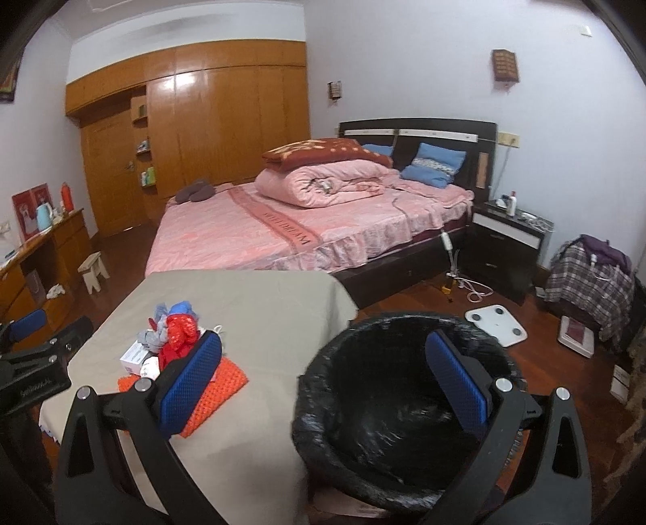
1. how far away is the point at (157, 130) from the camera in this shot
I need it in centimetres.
I'd estimate 226.4 centimetres.
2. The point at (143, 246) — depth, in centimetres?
The camera is 229.5 centimetres from the point at (143, 246).
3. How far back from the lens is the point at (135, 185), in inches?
It's roughly 108.1 inches from the lens.
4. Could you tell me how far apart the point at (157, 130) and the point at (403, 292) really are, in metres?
Close to 3.314 metres.
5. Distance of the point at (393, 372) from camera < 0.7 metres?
yep
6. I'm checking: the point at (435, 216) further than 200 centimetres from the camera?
nope
